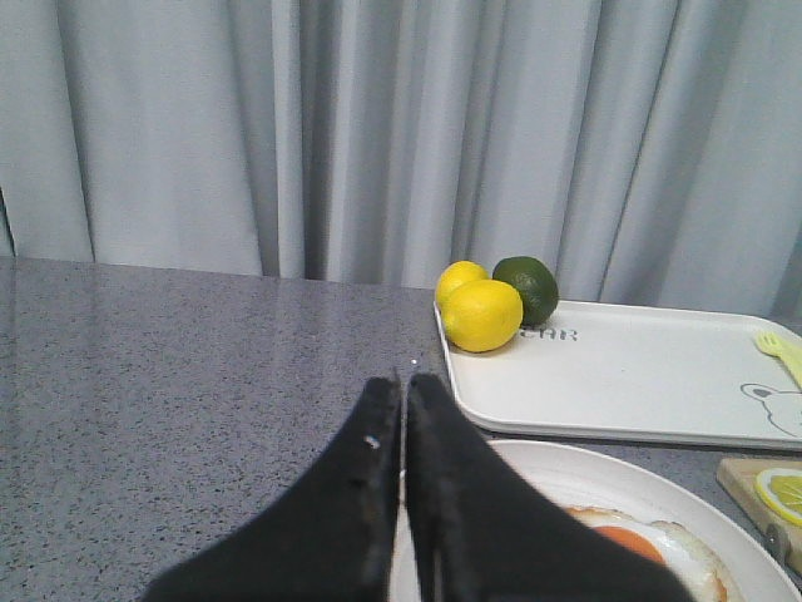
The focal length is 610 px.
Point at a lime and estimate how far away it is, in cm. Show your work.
Location: (528, 275)
Opposite edges: (510, 257), (548, 316)
Apparent span = √((548 − 510)² + (316 − 257)²) = 70 px
Actual span ≈ 7.2 cm
Depth = focal length × actual span ÷ apparent span = 610 × 7.2 ÷ 70 = 62.7 cm
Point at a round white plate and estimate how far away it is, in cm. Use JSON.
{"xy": [572, 475], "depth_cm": 36.8}
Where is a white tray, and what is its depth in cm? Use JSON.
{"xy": [608, 370], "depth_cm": 54.7}
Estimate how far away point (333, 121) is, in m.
0.70
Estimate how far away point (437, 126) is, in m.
0.68
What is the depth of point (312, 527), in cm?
6.7
